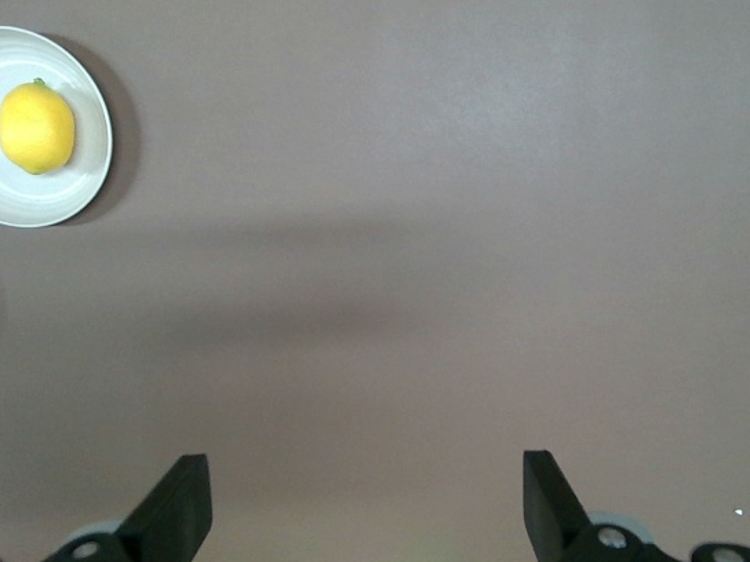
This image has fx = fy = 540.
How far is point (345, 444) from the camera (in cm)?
62.9
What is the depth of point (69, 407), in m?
0.627
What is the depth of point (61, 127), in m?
0.522
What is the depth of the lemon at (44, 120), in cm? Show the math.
Actual span ≈ 7.7 cm
Edges: (7, 158), (65, 100)
Span in the image = √((65 − 7)² + (158 − 100)²) = 82 px
Distance from the camera = focal length × actual span / span in the image = 540 × 7.7 / 82 = 50.7 cm
